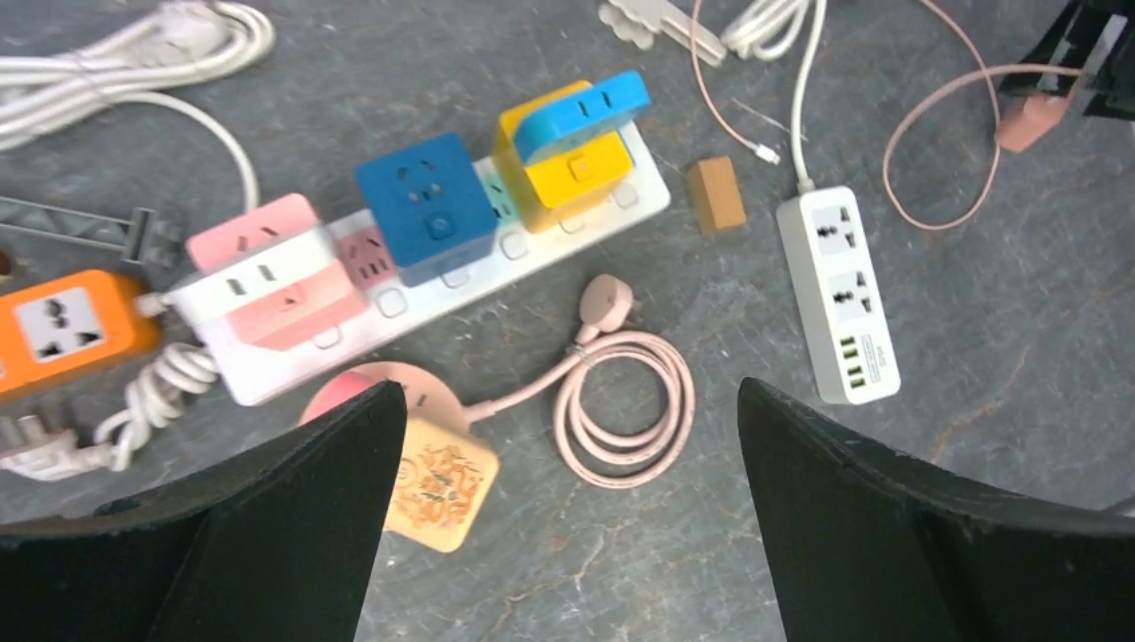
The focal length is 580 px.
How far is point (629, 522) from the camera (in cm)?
40.2
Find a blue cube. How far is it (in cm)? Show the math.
Location: (419, 183)
Edges: (380, 229), (480, 185)
Span in pixels = √((480 - 380)² + (229 - 185)²) = 109 px
True span ≈ 5.7 cm
Distance = focal length · true span / span in pixels = 580 · 5.7 / 109 = 30.3 cm
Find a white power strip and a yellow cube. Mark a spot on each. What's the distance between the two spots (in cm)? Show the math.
White power strip: at (817, 217), depth ≈ 42.0 cm
Yellow cube: at (447, 468), depth ≈ 29.4 cm
Offset in the image plane ≈ 28.4 cm
Depth offset = 42.0 - 29.4 = 12.6 cm
Straight-line distance = √(offset in the image plane² + depth offset²) = √(28.4² + 12.6²) = 31.1 cm
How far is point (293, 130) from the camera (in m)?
0.375
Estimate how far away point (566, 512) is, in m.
0.393
